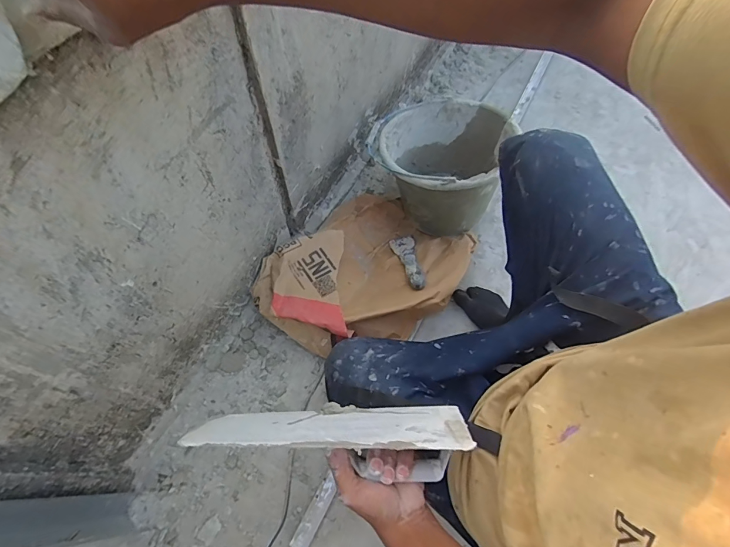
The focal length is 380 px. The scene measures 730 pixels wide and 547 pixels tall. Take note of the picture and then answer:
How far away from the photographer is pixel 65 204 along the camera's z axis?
1.292 ft

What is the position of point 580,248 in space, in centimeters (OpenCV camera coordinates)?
(28.0, -3.3, 49.7)

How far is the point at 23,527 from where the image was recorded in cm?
46.9

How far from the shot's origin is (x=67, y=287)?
43.5 cm

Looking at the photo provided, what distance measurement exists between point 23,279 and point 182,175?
0.21 metres

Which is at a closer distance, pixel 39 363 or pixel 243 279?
pixel 39 363

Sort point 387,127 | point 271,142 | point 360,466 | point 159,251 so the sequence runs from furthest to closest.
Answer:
point 387,127
point 271,142
point 159,251
point 360,466

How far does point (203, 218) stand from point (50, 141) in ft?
0.80

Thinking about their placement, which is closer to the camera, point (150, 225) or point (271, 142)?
point (150, 225)

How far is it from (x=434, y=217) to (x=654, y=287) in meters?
0.45

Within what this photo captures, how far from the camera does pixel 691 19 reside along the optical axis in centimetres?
19.4

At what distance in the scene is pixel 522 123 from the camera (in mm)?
1144

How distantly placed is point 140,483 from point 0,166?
23.45 inches

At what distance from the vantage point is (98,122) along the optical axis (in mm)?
388

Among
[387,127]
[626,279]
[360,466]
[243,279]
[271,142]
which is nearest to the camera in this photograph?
[360,466]

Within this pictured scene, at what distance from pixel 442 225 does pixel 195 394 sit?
630 millimetres

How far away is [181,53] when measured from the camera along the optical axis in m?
0.44

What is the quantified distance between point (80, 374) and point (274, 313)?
321mm

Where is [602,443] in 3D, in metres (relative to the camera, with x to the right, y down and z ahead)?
(0.189, 0.136, 0.306)

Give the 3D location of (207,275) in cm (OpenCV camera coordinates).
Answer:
(-27.1, 0.3, 66.0)

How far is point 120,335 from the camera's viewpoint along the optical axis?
1.770 ft

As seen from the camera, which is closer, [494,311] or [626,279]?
[626,279]

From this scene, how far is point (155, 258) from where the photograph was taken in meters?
0.54
